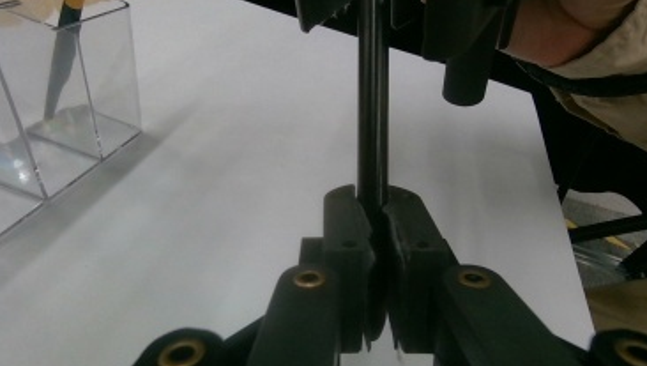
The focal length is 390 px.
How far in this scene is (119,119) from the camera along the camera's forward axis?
24.3 centimetres

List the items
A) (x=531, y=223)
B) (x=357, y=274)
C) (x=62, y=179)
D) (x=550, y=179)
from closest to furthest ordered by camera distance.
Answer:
(x=357, y=274)
(x=62, y=179)
(x=531, y=223)
(x=550, y=179)

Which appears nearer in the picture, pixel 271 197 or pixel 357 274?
pixel 357 274

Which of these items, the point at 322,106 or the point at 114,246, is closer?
the point at 114,246

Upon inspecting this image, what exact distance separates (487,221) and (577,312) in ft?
0.260

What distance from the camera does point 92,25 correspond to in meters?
0.196

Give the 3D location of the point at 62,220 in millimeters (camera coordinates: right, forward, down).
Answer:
(-137, 203, 20)

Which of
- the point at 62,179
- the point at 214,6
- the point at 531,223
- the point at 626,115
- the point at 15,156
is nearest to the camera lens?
the point at 15,156

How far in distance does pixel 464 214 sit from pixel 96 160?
0.247 m

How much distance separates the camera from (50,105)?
0.621 ft

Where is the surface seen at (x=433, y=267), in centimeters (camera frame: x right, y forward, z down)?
(2.2, 7.6, 1.7)

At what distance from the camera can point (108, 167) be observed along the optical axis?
0.239 metres

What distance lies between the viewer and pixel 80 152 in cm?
22.0

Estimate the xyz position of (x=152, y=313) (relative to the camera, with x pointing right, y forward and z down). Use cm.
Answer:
(-7.8, 17.5, 6.0)

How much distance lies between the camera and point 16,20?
160mm

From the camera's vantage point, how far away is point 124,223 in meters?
0.210

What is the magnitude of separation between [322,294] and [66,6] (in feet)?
0.629

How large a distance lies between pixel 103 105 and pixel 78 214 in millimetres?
64

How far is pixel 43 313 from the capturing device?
6.48 inches

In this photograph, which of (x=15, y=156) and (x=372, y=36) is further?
(x=15, y=156)

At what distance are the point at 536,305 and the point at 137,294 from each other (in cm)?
22.4

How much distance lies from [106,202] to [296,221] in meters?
0.108

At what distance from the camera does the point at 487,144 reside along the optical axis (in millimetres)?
366
